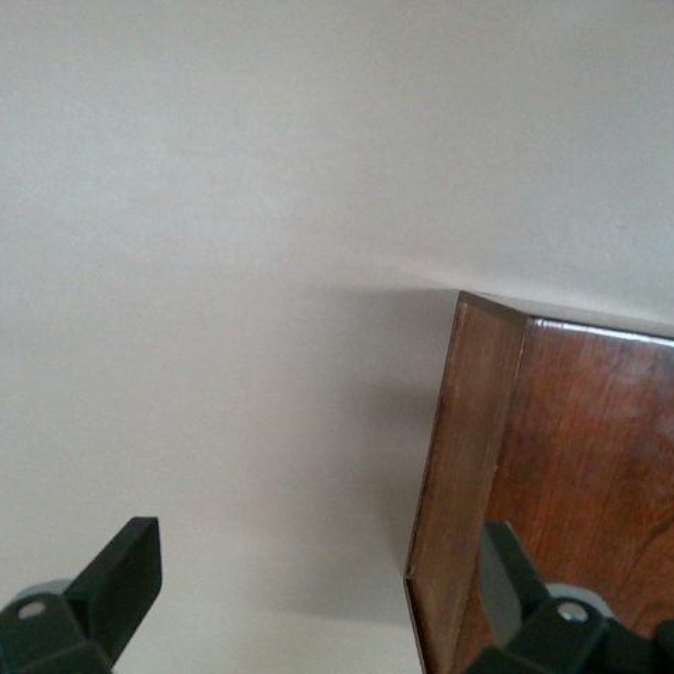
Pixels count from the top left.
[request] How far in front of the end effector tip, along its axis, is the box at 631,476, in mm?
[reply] Estimated 231 mm.
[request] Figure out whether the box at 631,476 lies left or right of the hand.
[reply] Right for the box at 631,476.
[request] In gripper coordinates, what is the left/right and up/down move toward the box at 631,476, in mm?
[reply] Move the gripper 214 mm right and 57 mm down.
